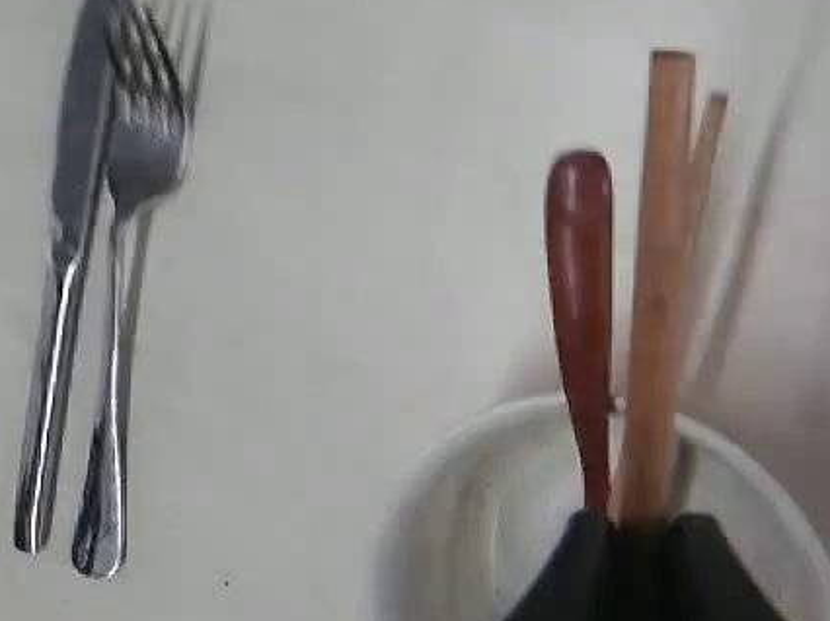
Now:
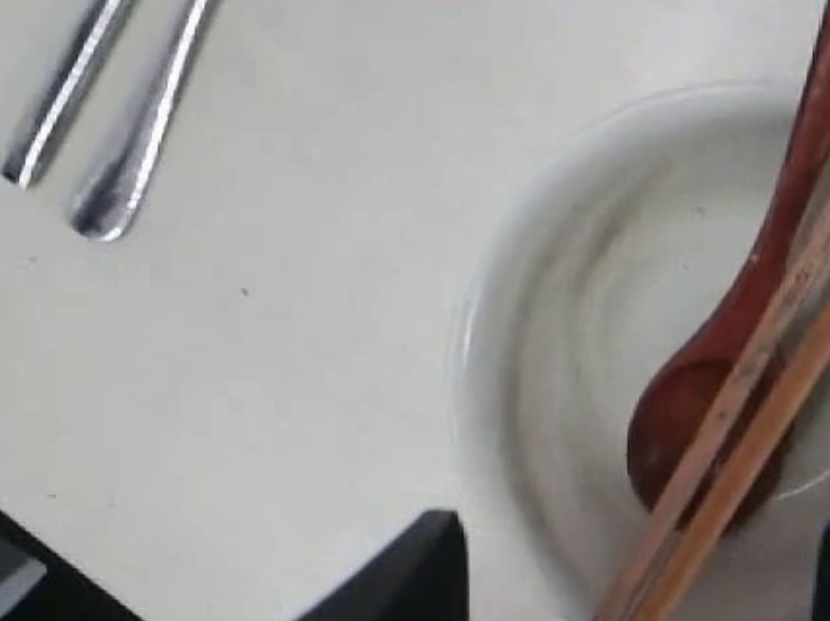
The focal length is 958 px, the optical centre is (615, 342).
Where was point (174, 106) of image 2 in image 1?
[120, 461]
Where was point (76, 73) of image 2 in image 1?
[39, 456]
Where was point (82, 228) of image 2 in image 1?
[90, 571]
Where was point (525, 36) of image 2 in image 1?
[365, 331]
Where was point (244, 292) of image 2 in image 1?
[228, 587]
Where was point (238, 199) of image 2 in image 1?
[196, 517]
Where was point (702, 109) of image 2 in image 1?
[490, 420]
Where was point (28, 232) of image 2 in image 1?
[52, 584]
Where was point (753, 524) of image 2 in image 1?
out of view
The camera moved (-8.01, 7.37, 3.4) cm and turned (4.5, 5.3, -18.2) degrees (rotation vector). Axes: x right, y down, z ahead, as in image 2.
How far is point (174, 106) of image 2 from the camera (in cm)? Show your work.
In image 1: (120, 461)
Lens distortion: small
Corrected for the turn = (120, 461) rotated by (-4.5, -5.3, 18.2) degrees = (-27, 360)
Disparity in y = 360 - 106 = 254 px
Pixels from centre = 360 - 342 = 18 px
Depth = (focal length × move down - pixels from centre × move ahead) / disparity = (958 × 7.37 - 18 × 3.4) / 254 = (7060.46 - 61.2) / 254 = 6999.26 / 254 = 27.6 cm
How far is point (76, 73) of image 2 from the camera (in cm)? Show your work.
In image 1: (39, 456)
Lens distortion: small
Corrected for the turn = (39, 456) rotated by (-4.5, -5.3, 18.2) degrees = (-111, 327)
Disparity in y = 327 - 73 = 254 px
Pixels from centre = 327 - 342 = -15 px
Depth = (focal length × move down - pixels from centre × move ahead) / disparity = (958 × 7.37 - (-15) × 3.4) / 254 = (7060.46 - (-51)) / 254 = 7111.46 / 254 = 28.0 cm
